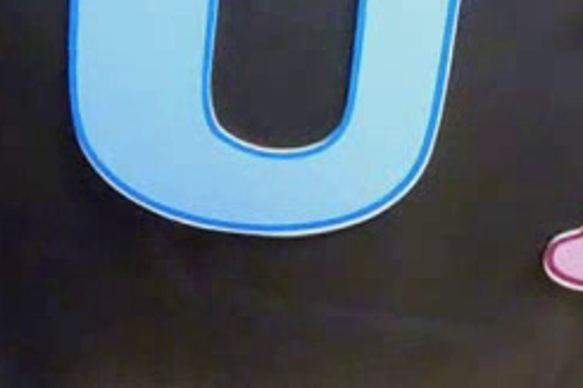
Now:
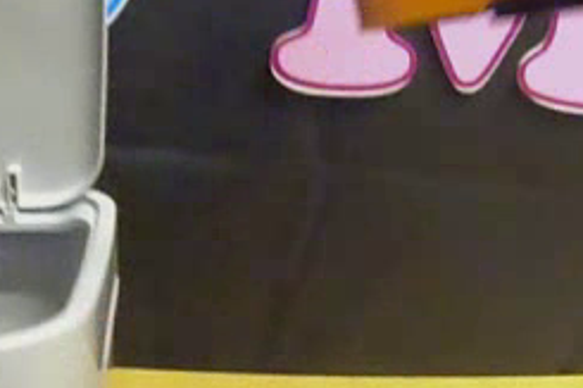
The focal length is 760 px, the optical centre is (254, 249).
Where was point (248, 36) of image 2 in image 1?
[526, 220]
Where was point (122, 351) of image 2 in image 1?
out of view
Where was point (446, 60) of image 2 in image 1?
out of view
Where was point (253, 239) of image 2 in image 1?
out of view
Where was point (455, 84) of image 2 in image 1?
out of view
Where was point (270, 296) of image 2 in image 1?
out of view
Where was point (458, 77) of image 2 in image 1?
out of view
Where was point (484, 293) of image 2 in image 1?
out of view
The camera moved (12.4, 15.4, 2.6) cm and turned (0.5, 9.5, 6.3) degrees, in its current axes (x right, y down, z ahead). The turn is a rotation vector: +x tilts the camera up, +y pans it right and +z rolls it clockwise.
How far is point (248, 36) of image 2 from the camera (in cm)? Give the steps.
Same point in image 1: (526, 220)
Lens distortion: too large to triangulate
Depth by eye ≈ 58.4 cm
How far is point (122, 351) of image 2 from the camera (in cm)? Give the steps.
Same point in image 1: out of view, so can't triangulate
Depth by eye ≈ 74.1 cm
